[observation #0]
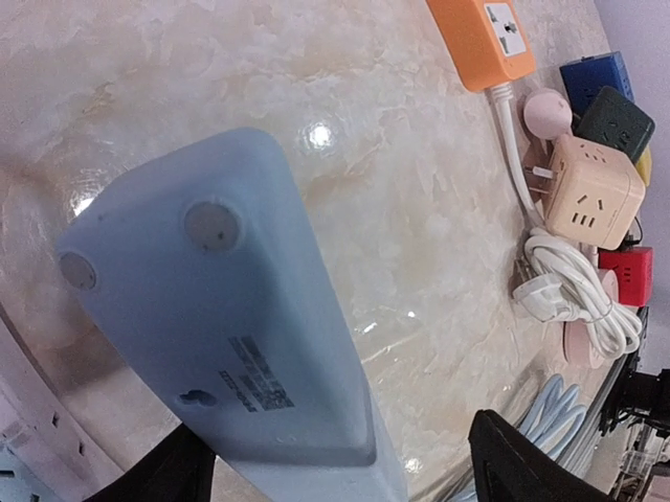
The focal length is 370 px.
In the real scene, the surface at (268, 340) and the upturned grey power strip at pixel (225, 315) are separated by 1 cm, point to point.
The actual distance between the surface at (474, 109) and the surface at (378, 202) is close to 10 cm.
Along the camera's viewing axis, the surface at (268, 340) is 6 cm out.
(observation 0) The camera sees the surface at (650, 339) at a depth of 60 cm.
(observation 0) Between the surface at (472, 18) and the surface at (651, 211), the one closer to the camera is the surface at (472, 18).
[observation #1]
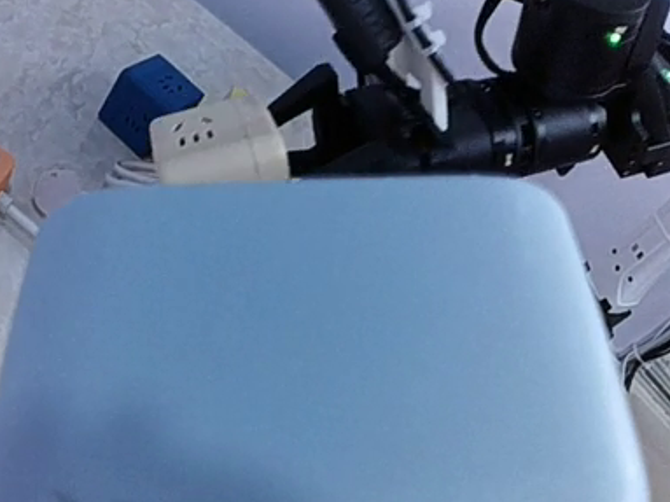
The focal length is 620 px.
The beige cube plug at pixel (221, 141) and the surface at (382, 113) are 8 cm apart.
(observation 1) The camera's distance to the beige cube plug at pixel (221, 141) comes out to 27 cm.
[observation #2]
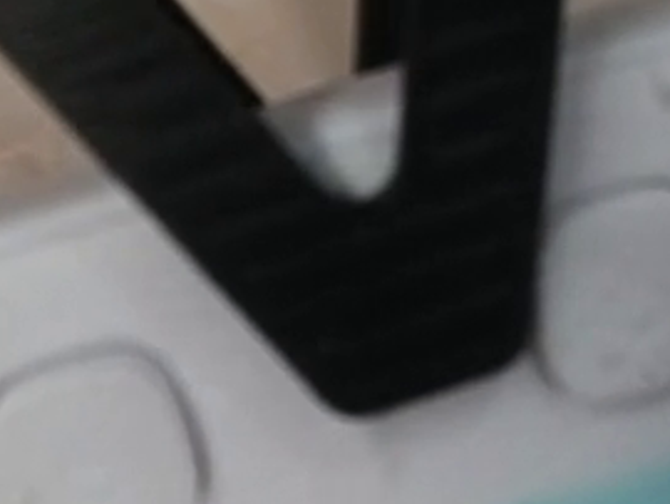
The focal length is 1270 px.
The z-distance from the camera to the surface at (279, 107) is 9 cm.
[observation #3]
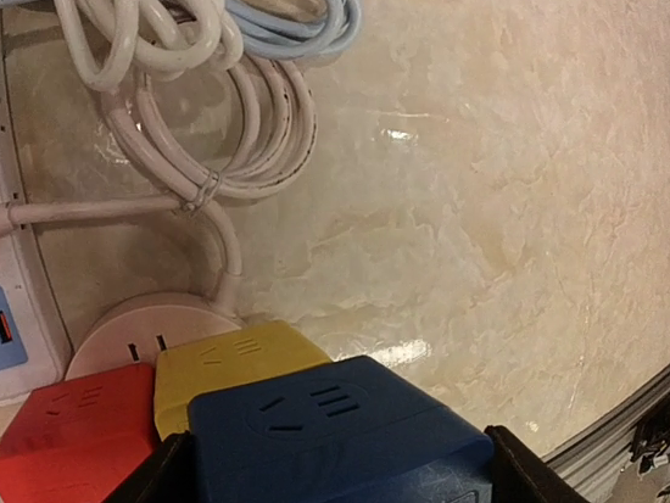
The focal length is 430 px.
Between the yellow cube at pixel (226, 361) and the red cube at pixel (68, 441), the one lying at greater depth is the yellow cube.
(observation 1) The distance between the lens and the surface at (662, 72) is 31 cm.
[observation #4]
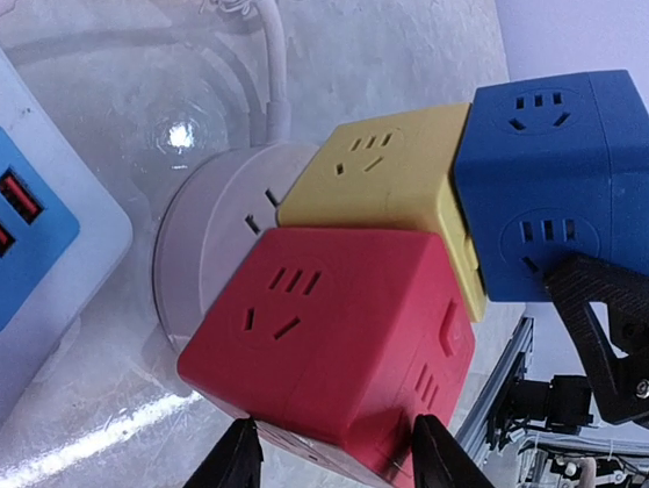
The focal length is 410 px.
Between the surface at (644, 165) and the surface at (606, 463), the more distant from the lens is the surface at (606, 463).
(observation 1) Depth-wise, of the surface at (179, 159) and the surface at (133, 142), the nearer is the surface at (179, 159).
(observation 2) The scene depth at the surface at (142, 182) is 8 cm.
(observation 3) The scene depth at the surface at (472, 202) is 26 cm.
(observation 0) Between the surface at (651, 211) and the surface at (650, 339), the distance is 31 cm.
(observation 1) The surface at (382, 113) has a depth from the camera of 29 cm.
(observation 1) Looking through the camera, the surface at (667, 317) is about 85 cm away.
